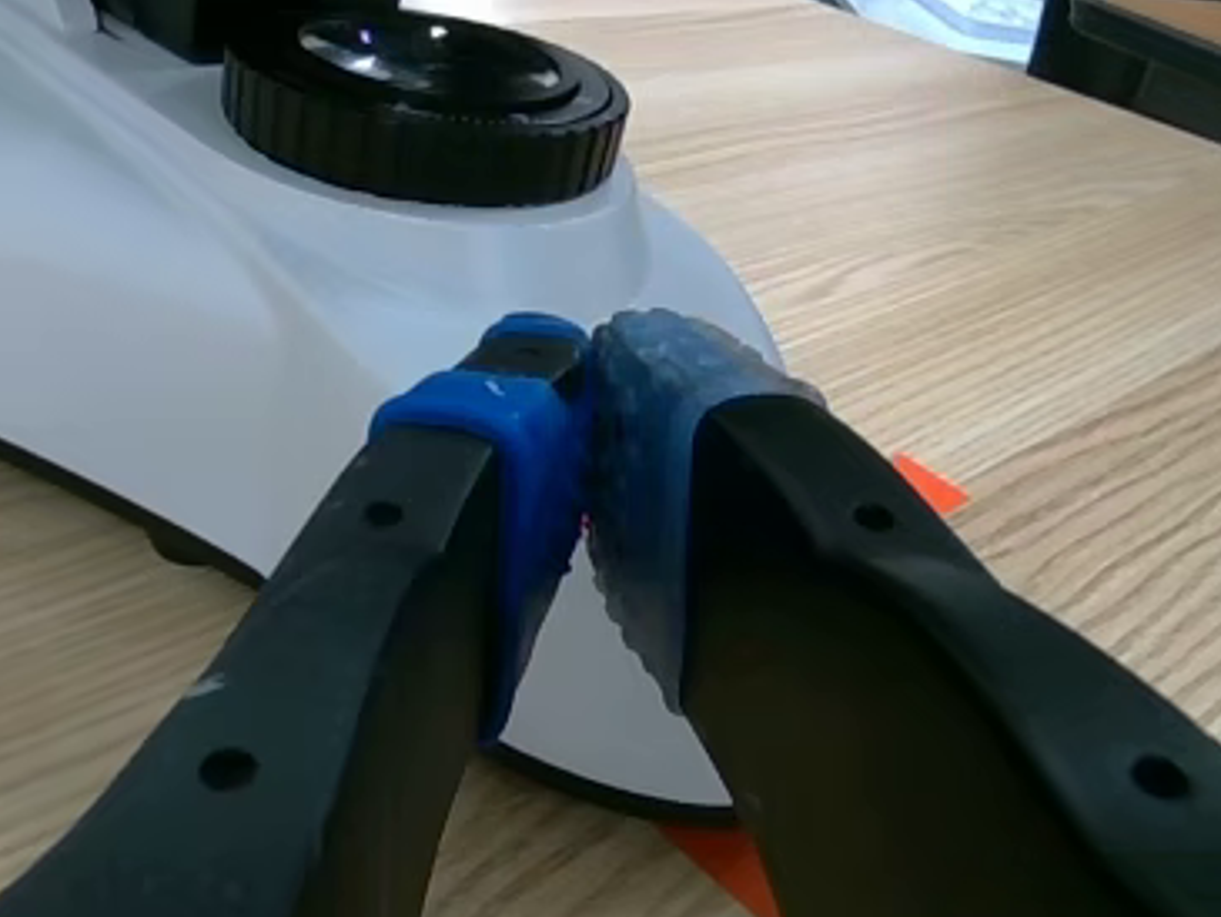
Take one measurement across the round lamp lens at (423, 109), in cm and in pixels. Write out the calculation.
Physical size ≈ 6.0 cm
Edges: (226, 72), (620, 146)
Size in pixels = √((620 - 226)² + (146 - 72)²) = 401 px
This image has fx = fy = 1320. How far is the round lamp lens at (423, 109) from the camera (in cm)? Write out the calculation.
Distance = focal length × physical size / size in pixels = 1320 × 6.0 / 401 = 19.8 cm
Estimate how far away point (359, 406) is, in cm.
17.5
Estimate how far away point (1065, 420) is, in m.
0.329
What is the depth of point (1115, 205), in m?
0.498
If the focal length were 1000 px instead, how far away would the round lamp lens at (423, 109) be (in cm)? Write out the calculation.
Distance = focal length × physical size / size in pixels = 1000 × 6.0 / 401 = 15.0 cm
